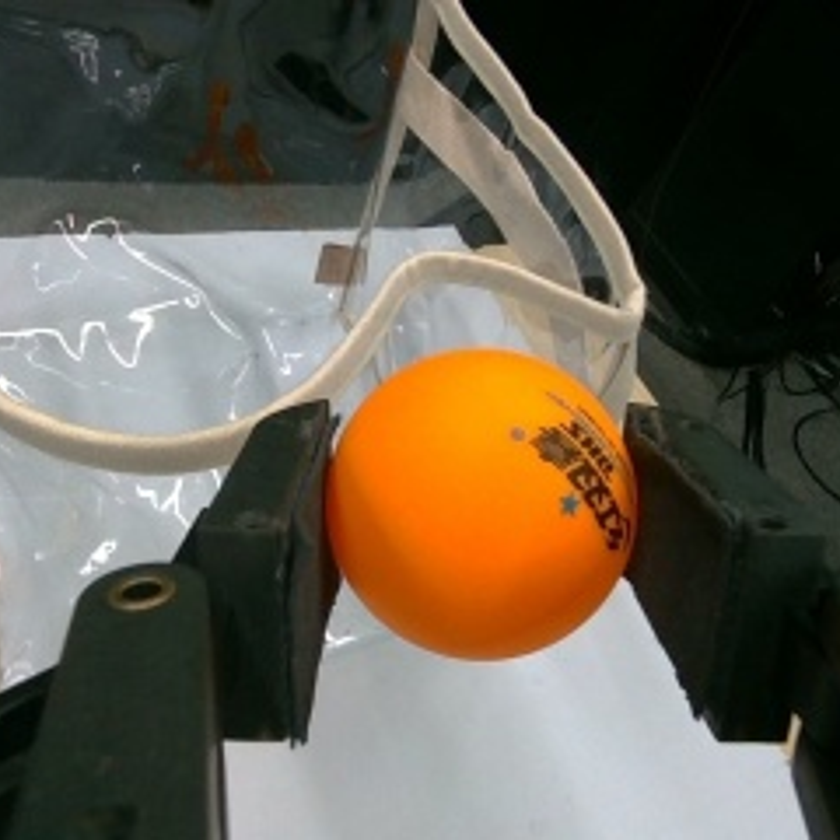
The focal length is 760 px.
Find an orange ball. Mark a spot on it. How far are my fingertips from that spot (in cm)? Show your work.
Where the fingertips would meet: pixel (474, 477), depth ≈ 11.2 cm
Orange ball: pixel (481, 505), depth ≈ 8.5 cm
Ahead = object depth - fingertip depth = 8.5 - 11.2 = -2.7 cm
Right of the fingertips ≈ -0.1 cm
Down from the fingertips ≈ 0.1 cm
Distance = √(ahead² + right² + down²) = √((-2.7)² + (-0.1)² + 0.1²) = 2.7 cm
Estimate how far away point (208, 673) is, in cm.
6.1
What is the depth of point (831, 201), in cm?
139.0
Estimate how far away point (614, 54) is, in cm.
127.2
